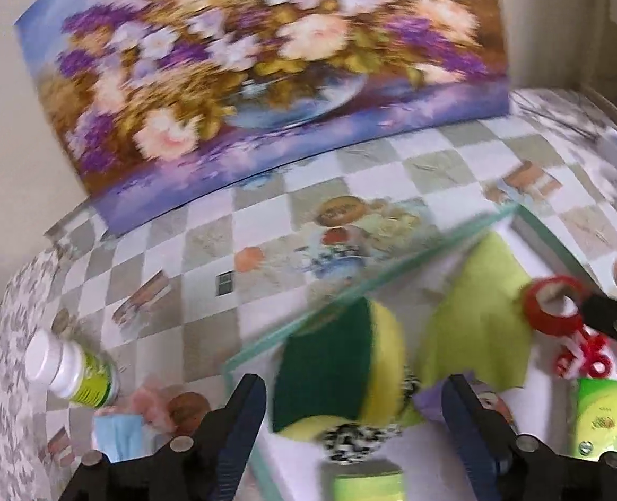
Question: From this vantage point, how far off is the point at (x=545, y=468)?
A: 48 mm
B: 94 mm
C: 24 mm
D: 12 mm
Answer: A

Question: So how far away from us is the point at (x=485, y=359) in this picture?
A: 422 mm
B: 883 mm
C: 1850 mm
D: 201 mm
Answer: D

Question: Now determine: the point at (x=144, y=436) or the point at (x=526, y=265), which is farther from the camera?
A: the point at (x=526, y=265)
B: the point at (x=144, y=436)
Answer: A

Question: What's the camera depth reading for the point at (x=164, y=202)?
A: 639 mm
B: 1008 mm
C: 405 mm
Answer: C

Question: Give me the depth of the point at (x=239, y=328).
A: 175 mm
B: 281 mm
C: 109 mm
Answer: B

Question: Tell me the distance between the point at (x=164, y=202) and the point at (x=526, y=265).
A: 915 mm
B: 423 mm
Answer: B

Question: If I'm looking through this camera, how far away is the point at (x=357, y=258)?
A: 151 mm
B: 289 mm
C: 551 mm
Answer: B

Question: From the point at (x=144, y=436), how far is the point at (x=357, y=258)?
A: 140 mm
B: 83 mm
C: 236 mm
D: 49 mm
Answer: C

